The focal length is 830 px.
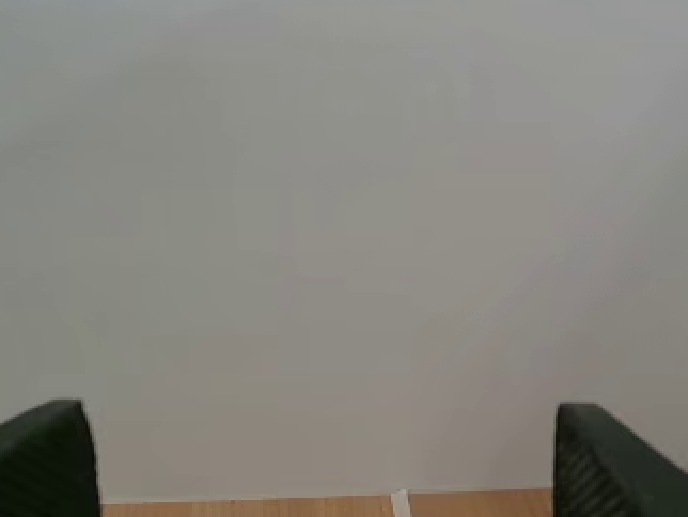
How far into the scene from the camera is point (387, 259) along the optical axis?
498 mm

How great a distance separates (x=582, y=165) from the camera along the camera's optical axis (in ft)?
1.58

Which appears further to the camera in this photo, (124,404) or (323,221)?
(124,404)

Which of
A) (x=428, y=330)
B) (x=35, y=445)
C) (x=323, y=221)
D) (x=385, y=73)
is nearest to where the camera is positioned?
(x=35, y=445)

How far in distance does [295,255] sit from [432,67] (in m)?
0.14

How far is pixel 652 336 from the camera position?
1.822 feet

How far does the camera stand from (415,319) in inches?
20.60

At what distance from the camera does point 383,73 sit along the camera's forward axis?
1.438 ft

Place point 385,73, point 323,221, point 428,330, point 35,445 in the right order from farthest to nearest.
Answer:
point 428,330, point 323,221, point 385,73, point 35,445

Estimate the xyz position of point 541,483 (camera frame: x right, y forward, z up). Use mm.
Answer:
(147, 610, -166)

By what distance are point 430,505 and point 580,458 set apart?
1.668 feet

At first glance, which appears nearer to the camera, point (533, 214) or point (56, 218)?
point (56, 218)

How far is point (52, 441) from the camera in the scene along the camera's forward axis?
0.11 m

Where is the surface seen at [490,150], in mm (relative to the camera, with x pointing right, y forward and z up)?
(85, 469, 62)

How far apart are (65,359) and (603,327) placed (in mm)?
340

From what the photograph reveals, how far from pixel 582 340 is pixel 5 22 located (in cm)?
39.1

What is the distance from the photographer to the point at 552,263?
1.690ft

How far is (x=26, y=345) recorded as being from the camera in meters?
0.50

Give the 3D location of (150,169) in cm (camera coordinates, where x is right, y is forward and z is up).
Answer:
(-10.2, 45.2, 4.8)

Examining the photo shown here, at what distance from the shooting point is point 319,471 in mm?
577

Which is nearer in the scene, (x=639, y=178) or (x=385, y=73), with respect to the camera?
(x=385, y=73)

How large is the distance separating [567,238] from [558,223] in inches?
0.52

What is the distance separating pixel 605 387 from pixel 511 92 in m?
0.24
